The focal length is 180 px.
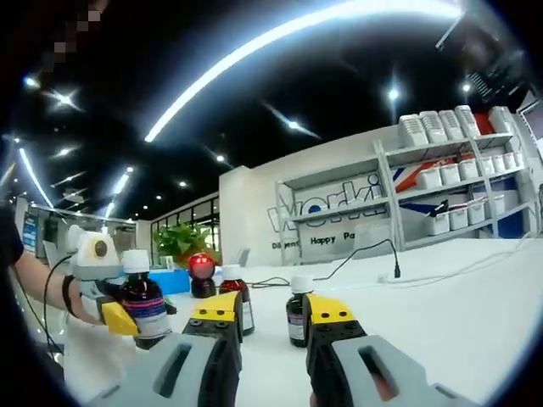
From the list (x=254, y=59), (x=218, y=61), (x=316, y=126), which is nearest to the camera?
(x=218, y=61)

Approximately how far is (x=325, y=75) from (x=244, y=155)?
7.471 feet

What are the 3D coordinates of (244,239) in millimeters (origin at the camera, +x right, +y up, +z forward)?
(-590, -540, 3052)

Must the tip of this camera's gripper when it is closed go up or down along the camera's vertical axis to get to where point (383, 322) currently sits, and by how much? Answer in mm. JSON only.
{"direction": "down", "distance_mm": 112}

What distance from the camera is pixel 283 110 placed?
2.583 metres

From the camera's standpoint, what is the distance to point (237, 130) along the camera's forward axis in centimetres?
289.3

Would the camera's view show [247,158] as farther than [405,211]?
Yes

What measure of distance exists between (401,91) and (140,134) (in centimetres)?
453.7

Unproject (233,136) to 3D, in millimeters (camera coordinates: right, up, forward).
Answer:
(-825, 1308, 3037)

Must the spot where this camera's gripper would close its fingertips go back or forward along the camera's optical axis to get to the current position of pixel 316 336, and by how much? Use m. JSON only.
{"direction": "back", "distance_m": 0.065}

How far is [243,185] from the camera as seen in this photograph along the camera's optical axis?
3.271 metres

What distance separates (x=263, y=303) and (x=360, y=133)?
120.60 inches

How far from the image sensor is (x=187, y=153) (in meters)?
3.214

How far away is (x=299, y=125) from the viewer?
2908 millimetres

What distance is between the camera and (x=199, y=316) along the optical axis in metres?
0.066

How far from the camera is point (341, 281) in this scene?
522 millimetres

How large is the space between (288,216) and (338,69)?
2.390m

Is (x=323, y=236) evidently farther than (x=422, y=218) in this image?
Yes

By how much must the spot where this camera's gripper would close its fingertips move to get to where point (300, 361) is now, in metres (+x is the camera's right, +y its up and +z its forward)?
(0.013, -0.117, 0.019)

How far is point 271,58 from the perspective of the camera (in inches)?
64.39

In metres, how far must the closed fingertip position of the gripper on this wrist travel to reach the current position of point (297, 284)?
0.088

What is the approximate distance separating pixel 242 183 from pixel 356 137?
2202mm

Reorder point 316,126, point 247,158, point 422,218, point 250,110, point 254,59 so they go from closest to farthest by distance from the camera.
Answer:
1. point 254,59
2. point 422,218
3. point 250,110
4. point 316,126
5. point 247,158

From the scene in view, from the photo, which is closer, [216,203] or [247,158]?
[247,158]

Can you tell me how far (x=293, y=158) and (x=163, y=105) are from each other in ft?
7.878

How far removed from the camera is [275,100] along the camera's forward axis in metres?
2.366

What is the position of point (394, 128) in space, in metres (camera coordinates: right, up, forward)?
(1.947, 1.345, 2.343)
